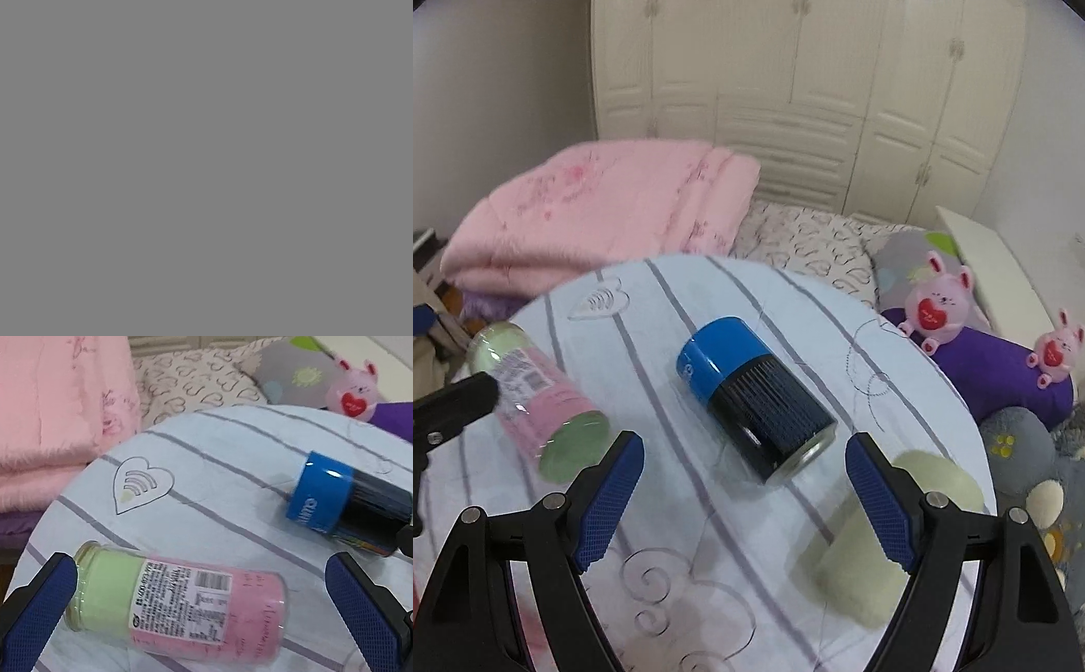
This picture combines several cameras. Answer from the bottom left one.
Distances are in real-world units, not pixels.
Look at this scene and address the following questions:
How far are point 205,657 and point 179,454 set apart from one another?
0.209 m

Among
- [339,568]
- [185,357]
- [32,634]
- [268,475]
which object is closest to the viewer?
[32,634]

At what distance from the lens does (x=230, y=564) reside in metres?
0.244

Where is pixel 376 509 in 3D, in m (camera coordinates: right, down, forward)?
(0.137, 0.008, 0.214)

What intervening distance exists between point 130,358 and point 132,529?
950 millimetres

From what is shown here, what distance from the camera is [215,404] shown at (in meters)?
1.077

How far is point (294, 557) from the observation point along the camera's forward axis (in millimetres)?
249

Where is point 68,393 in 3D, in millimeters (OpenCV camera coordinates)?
(-367, -284, 696)

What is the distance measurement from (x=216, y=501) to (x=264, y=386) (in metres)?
0.975

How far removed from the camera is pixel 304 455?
0.324 m

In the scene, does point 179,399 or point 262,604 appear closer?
point 262,604

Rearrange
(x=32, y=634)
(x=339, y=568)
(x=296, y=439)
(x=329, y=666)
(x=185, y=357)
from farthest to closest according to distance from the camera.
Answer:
(x=185, y=357) > (x=296, y=439) > (x=329, y=666) > (x=339, y=568) > (x=32, y=634)

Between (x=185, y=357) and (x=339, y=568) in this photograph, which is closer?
(x=339, y=568)

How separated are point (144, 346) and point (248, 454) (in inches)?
65.18

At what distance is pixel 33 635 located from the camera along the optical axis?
0.075 meters

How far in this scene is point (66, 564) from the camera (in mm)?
102

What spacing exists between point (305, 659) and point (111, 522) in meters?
0.199

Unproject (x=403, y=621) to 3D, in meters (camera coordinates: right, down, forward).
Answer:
(0.056, 0.035, 0.068)

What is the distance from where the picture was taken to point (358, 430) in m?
0.358

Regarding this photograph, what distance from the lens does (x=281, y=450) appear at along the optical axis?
327 mm

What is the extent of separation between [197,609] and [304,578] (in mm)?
116

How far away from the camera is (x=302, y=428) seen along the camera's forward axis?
351 millimetres

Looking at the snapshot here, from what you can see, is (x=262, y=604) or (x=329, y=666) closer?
(x=262, y=604)
